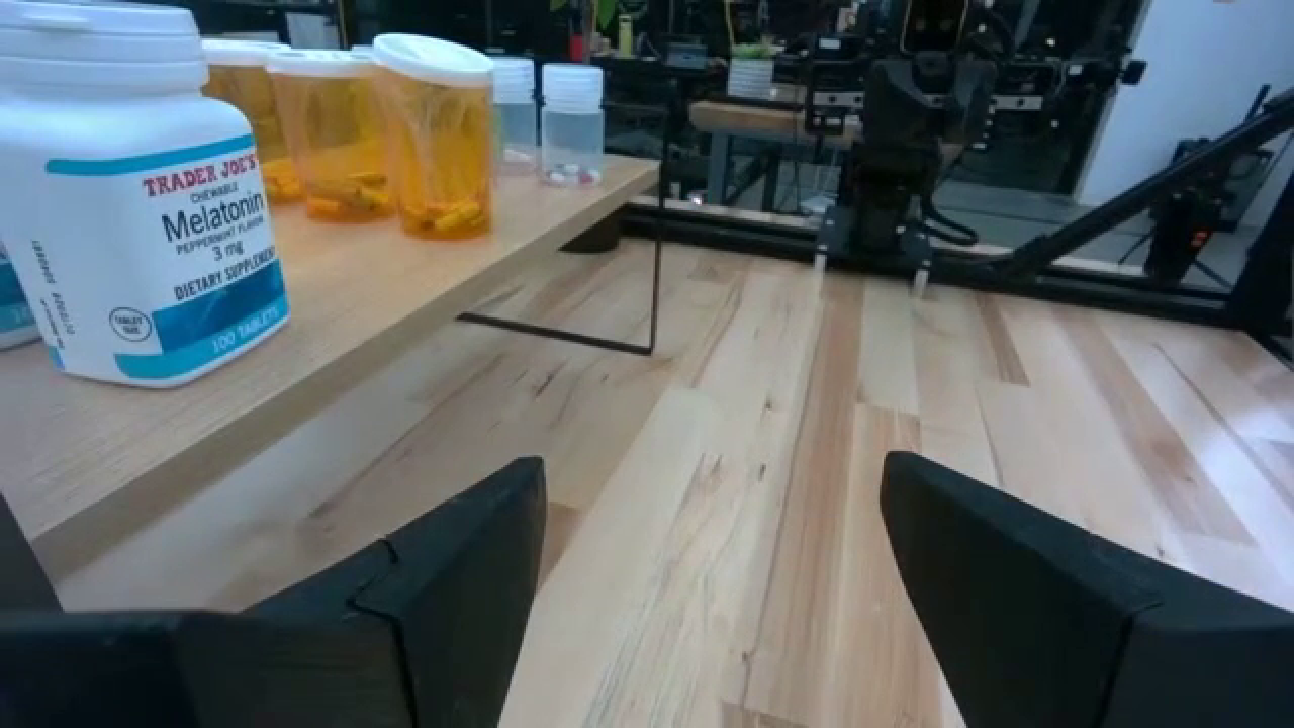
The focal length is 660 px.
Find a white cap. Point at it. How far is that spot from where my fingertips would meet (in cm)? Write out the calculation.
Where the fingertips would meet: pixel (714, 485), depth ~ 11.0 cm
White cap: pixel (419, 57), depth ~ 24.2 cm
Forward = object depth - fingertip depth = 24.2 - 11.0 = 13.2 cm
Right of the fingertips ~ -9.7 cm
Down from the fingertips ~ -13.6 cm
Total distance = sqrt(forward**2 + right**2 + down**2) = sqrt(13.2**2 + (-9.7)**2 + (-13.6)**2) = 21.3 cm
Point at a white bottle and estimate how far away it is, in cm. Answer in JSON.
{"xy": [132, 201], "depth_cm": 14.1}
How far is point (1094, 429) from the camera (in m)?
0.453
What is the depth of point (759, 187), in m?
2.427
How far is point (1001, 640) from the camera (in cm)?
7.5
